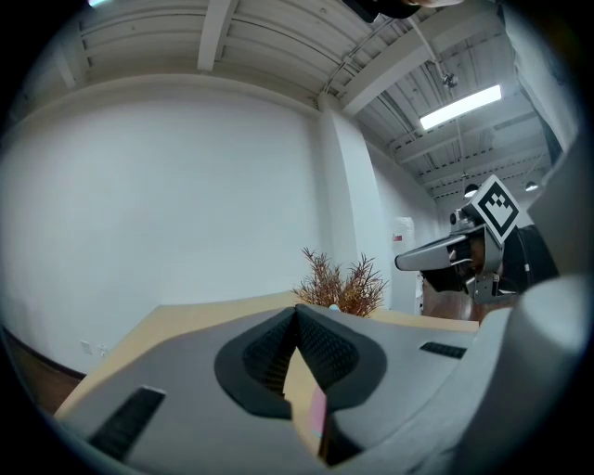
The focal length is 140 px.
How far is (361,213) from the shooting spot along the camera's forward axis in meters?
1.096

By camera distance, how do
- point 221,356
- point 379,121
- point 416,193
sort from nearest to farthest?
point 221,356, point 379,121, point 416,193

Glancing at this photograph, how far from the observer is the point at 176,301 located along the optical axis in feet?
1.889

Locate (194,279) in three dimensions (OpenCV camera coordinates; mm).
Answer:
(-560, 228, 642)

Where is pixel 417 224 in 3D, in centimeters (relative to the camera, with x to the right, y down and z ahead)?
(261.6, -30.3, 252.6)

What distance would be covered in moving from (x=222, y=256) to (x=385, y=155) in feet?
9.359

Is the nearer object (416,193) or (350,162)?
(350,162)

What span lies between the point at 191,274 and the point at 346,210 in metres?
1.131

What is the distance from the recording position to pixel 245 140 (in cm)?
82.6

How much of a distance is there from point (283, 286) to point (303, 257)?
0.811 ft

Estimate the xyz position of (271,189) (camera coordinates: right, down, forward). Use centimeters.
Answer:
(-18.0, -32.8, 91.6)

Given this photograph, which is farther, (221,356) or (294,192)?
(294,192)

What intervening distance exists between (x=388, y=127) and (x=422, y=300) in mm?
2841

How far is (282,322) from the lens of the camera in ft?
0.287

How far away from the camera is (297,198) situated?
1.022 m

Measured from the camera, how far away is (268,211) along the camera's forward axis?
898 mm

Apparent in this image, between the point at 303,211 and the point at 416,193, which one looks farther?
the point at 416,193

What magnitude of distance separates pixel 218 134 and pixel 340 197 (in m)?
1.009

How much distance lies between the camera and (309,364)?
0.083m

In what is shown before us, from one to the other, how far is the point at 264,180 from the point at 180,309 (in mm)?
910

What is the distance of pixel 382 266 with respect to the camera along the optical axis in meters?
1.210

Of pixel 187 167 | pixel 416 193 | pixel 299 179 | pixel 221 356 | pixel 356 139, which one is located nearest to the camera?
pixel 221 356

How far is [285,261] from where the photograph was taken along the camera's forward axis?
93.7 centimetres
